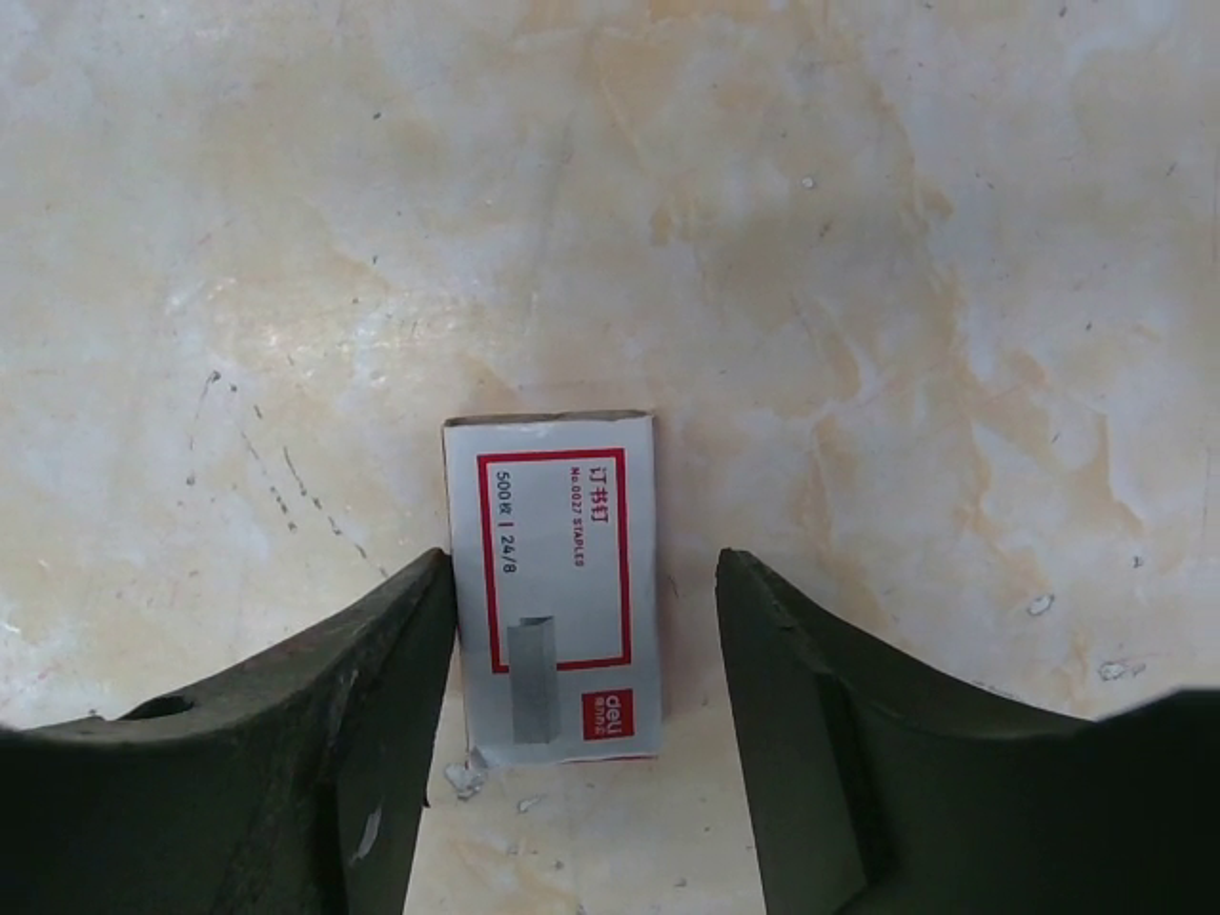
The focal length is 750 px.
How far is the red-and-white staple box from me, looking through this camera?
14.0cm
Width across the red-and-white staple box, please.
3.7cm
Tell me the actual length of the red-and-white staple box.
6.8cm
